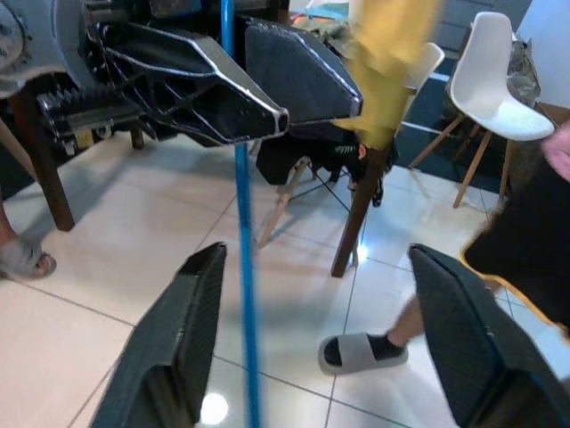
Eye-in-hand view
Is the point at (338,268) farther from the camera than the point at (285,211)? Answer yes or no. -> no
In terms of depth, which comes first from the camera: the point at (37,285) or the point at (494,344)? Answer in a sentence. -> The point at (494,344) is nearer the lens.
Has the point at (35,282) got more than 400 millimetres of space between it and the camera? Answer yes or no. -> yes
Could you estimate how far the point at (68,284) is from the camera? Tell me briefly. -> Looks like 1019 millimetres.
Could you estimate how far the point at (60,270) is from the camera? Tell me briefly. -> Depth: 1052 millimetres.
